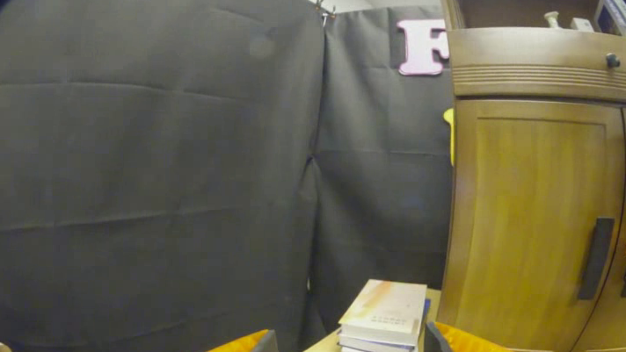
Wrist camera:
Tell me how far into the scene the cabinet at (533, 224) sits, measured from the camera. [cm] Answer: 33.9 cm
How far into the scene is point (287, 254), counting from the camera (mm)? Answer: 1015 mm
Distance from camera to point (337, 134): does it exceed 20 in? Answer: yes
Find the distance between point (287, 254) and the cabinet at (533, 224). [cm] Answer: 85.0 cm
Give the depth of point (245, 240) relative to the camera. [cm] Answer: 91.2 cm
